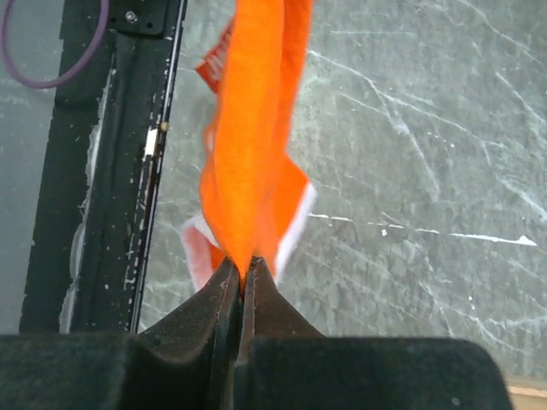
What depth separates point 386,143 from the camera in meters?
0.479

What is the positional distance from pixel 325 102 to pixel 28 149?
0.334 metres

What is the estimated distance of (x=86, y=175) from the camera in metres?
0.449

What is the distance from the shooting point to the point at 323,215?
468 mm

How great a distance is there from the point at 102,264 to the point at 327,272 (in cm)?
24.7

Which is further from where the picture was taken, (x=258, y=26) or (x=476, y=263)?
(x=476, y=263)

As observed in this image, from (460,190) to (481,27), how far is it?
0.194 meters

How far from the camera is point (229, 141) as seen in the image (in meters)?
0.139

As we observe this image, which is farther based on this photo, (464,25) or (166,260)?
(464,25)

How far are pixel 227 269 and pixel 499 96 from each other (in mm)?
480

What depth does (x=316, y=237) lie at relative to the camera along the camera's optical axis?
1.524 feet

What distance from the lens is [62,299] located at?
437mm

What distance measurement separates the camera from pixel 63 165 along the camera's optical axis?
1.471ft

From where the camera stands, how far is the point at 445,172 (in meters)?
0.481

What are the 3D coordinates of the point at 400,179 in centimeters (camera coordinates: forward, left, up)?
(47.7, -14.3, 2.9)

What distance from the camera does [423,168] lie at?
1.572ft

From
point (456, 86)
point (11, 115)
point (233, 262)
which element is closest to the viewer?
point (233, 262)

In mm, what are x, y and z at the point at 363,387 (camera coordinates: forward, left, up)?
(31, -7, -13)

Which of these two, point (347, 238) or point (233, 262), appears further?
point (347, 238)

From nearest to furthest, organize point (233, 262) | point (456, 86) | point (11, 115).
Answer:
1. point (233, 262)
2. point (11, 115)
3. point (456, 86)

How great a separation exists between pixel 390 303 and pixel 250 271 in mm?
377

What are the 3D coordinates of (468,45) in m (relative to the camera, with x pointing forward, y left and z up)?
(0.494, -0.227, 0.185)

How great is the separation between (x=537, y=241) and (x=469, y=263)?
0.085m
